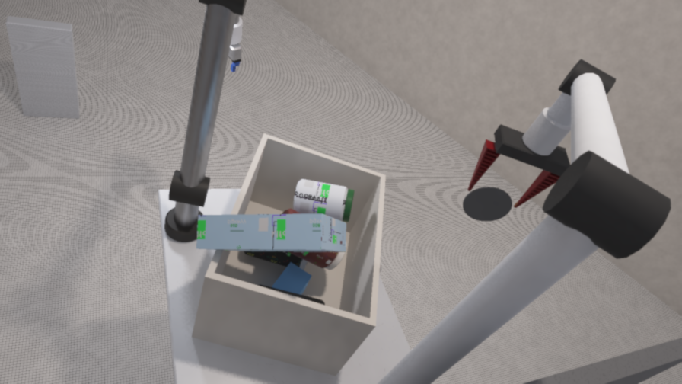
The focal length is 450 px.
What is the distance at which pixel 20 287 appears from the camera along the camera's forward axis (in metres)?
1.647

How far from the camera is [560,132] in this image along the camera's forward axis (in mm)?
769

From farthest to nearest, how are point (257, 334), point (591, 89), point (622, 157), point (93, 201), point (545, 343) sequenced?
point (545, 343) → point (93, 201) → point (257, 334) → point (591, 89) → point (622, 157)

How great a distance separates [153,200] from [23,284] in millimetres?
614

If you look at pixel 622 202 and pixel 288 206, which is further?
pixel 288 206

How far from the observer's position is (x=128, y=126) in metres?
2.367

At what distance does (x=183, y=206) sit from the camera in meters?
0.952

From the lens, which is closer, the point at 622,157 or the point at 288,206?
the point at 622,157

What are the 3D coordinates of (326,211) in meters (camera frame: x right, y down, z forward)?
(-0.032, 0.041, 0.952)

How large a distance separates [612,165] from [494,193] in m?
0.612

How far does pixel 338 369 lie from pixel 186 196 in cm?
46.8

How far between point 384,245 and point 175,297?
5.181 ft

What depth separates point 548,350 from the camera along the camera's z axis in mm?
2273

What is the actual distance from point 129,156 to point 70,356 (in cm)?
101.7

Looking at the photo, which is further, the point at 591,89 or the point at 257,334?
the point at 257,334

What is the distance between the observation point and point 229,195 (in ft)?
3.779

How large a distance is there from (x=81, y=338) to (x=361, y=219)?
46.80 inches

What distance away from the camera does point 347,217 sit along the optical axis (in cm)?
95.8

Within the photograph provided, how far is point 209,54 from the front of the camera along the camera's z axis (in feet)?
2.540

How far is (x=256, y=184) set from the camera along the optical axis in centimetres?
111.6

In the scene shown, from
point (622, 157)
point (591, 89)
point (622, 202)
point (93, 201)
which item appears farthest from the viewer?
point (93, 201)

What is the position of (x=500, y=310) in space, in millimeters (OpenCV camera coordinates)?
(147, 109, 412)

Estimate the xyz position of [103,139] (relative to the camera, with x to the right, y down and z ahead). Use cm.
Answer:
(-119.3, -26.2, 225.0)
